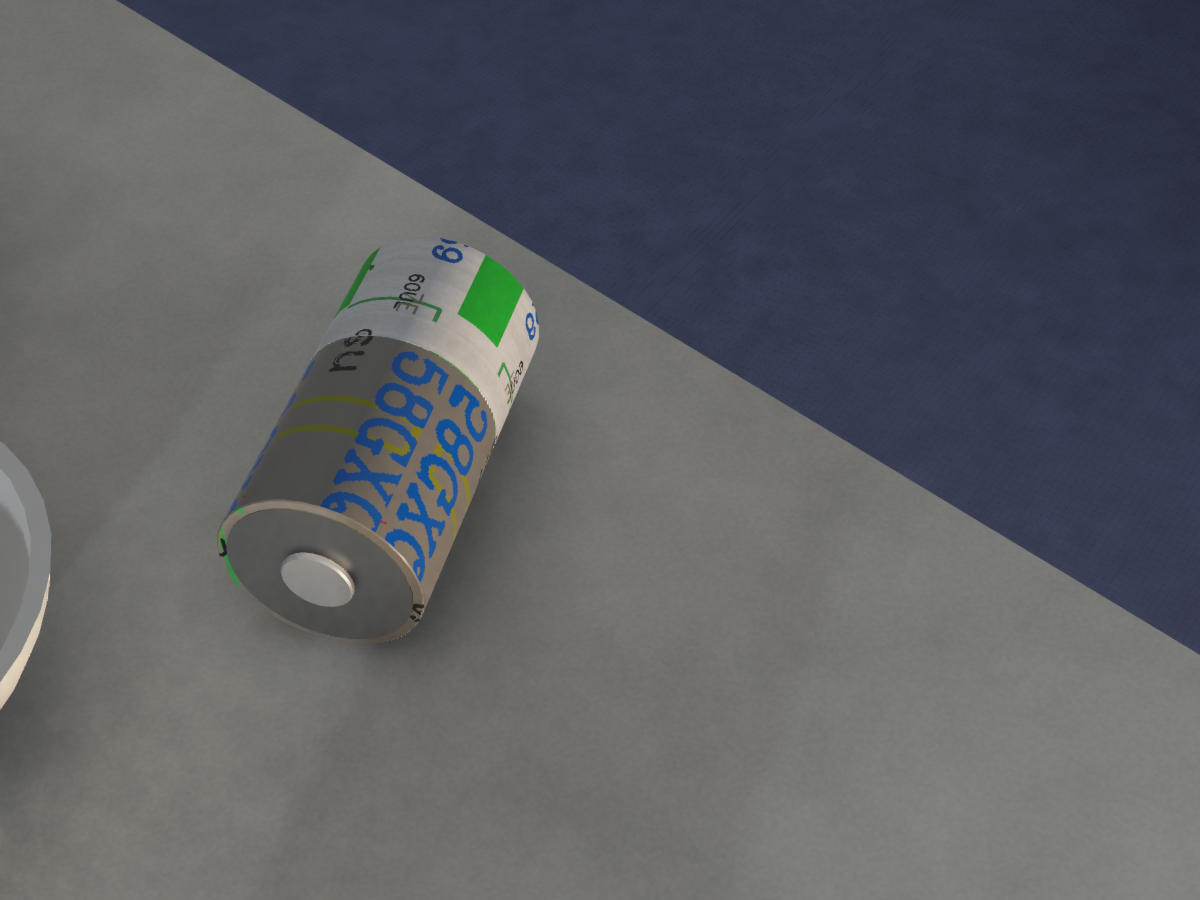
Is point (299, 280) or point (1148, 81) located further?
point (1148, 81)

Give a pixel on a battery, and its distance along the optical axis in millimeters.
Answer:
(382, 443), 258 millimeters

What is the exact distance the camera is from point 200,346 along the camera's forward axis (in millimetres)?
320

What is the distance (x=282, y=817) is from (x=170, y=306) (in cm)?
11.7

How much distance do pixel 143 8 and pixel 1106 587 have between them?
1.789 m

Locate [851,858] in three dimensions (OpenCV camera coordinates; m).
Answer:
(0.035, 0.057, 0.243)

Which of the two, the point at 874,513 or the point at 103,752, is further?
the point at 874,513

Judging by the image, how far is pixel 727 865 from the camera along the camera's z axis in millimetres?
243

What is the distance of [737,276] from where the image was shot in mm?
2301

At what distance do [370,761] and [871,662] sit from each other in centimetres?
7.8

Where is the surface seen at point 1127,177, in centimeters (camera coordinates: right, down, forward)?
(73.5, -38.0, 241.5)

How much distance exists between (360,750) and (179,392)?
0.285ft

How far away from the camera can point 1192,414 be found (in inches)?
82.66

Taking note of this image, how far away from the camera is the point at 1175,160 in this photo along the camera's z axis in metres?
2.437

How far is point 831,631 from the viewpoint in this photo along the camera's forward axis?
27.1 centimetres

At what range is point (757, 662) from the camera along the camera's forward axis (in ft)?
0.876

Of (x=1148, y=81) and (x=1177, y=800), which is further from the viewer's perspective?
(x=1148, y=81)

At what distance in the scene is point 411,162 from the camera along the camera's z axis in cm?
249.5
